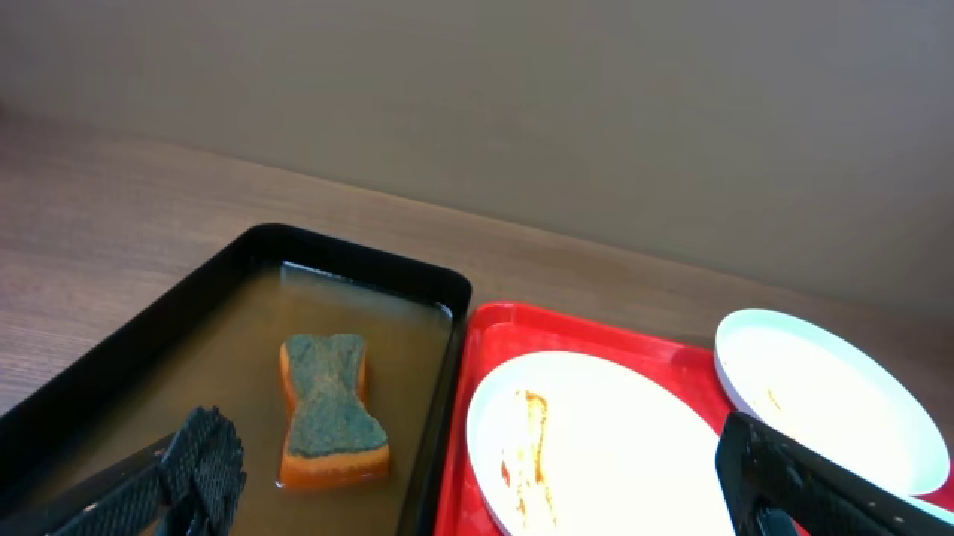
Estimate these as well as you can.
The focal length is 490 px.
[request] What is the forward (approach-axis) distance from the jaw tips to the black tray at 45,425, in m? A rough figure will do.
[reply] 0.10 metres
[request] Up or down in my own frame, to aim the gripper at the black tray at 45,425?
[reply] down
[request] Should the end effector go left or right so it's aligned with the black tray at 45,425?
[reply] left
